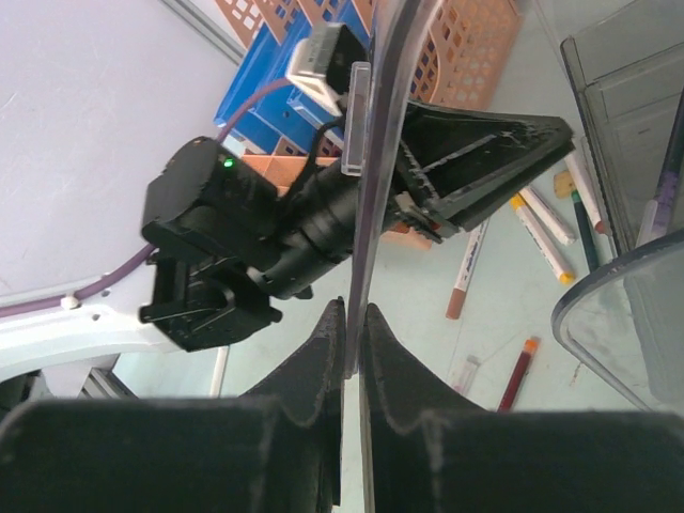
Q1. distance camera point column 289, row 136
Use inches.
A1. The depth is 23.2 inches.

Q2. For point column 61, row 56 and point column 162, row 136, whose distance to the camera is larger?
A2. Point column 162, row 136 is further.

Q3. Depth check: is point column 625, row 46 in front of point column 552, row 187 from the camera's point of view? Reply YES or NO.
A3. YES

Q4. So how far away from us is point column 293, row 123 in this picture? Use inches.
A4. 22.9 inches or so.

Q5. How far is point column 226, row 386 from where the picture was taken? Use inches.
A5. Maybe 25.7 inches.

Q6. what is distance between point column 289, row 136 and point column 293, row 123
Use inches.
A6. Somewhere around 0.7 inches.

